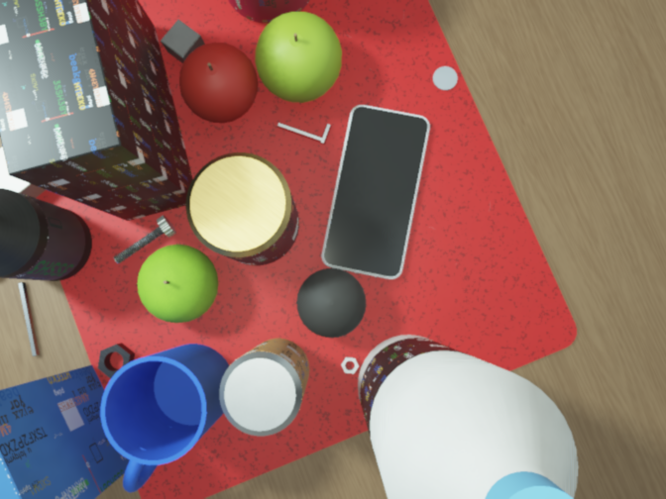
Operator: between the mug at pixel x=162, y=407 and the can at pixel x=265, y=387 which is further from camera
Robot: mug
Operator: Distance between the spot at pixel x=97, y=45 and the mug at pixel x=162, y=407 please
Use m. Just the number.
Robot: 0.301
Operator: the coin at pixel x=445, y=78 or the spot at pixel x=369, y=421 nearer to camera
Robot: spot at pixel x=369, y=421
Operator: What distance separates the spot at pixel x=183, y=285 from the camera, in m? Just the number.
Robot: 0.445
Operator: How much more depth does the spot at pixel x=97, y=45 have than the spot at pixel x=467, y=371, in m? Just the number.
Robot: 0.059
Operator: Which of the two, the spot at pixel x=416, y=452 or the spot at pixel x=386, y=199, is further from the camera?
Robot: spot at pixel x=386, y=199
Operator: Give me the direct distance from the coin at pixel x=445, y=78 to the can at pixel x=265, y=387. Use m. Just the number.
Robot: 0.317
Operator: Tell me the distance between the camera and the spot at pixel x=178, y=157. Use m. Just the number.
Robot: 0.472
